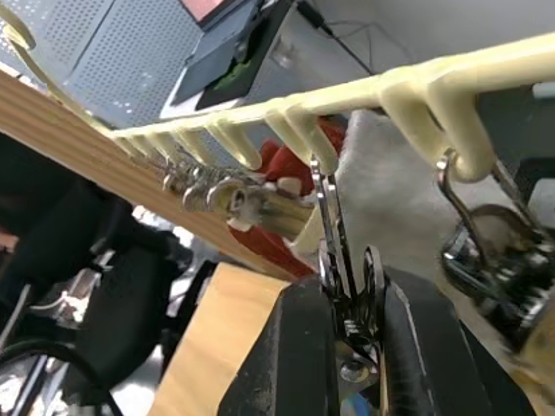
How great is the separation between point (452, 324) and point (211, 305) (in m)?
0.655

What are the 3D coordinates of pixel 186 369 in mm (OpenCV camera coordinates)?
(-119, 212, 682)

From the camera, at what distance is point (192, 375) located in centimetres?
66.4

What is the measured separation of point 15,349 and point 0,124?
30.6 cm

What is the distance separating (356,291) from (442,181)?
0.089 ft

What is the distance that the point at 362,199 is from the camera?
12.0 centimetres

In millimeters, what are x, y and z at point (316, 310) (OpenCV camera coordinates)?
(6, 16, 81)

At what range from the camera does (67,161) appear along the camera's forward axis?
491 mm

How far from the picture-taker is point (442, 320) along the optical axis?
7.6cm

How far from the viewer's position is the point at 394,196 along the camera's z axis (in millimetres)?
118

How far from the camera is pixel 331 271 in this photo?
9.7 centimetres

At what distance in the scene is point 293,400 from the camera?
64 millimetres

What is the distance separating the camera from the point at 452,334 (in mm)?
73

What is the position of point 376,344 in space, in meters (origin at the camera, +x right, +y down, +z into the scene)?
(0.019, 0.026, 0.096)

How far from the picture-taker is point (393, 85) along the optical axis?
92 mm

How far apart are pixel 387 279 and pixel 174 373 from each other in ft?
2.172

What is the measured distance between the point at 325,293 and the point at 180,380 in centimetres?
64.2

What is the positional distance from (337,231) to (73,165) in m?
0.443
